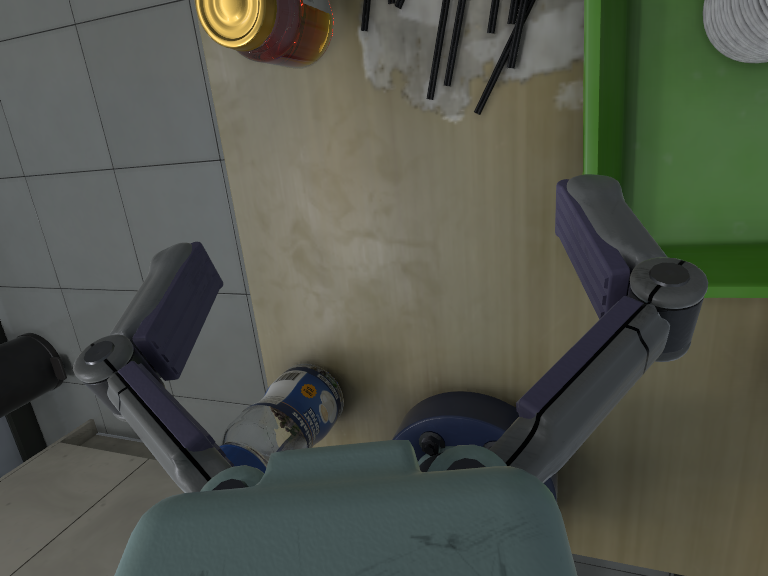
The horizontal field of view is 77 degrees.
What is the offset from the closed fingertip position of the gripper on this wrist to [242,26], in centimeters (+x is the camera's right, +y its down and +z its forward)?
(-9.6, -16.7, 20.7)

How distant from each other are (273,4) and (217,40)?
4.8cm

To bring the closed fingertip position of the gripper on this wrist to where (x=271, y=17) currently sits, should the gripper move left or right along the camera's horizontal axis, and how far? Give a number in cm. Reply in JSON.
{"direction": "left", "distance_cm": 7.6}

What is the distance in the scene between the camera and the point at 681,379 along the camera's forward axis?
0.412 meters

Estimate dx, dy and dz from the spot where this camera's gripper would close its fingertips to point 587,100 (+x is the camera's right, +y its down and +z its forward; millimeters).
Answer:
(140, -112, 197)

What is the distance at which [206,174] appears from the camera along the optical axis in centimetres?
139.5

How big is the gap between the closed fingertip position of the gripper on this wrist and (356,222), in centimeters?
34.0

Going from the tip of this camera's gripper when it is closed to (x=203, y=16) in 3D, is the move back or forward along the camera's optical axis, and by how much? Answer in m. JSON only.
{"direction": "forward", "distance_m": 0.213}

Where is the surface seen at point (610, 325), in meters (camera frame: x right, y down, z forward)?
(0.038, 0.006, 0.080)

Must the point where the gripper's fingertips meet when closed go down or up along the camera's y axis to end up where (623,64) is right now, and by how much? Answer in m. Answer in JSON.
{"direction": "up", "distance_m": 0.145}

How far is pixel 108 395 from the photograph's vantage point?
0.098m

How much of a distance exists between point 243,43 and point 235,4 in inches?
0.97

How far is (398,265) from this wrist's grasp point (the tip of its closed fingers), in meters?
0.336

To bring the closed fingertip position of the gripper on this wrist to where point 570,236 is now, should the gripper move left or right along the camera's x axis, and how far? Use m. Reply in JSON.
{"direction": "right", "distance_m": 0.045}

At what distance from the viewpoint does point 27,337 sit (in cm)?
187.3

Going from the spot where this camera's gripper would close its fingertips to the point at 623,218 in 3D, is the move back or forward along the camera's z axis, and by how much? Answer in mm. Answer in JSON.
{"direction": "back", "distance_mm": 29}

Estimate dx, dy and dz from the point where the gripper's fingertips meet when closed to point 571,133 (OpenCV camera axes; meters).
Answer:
(0.149, -0.107, 0.250)

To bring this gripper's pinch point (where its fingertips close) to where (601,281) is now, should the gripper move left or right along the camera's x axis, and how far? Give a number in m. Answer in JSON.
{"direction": "right", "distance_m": 0.044}

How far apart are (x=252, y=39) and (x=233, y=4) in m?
0.025

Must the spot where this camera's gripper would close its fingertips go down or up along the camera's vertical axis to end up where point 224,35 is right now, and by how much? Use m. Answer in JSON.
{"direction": "up", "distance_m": 0.165}
